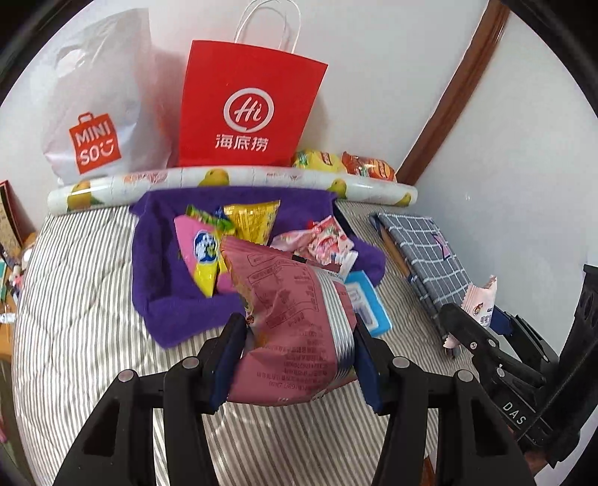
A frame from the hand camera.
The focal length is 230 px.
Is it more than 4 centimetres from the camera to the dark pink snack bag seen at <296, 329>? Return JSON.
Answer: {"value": true}
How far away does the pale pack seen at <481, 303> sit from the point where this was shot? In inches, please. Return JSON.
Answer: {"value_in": 4.6}
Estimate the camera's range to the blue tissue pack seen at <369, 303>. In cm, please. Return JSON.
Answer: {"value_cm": 26.7}
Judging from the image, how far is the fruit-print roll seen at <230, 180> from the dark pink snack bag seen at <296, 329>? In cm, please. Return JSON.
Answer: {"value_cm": 32.7}
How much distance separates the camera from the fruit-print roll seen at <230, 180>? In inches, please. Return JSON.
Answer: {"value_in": 14.0}
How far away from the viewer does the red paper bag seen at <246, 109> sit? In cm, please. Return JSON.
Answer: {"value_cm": 31.2}
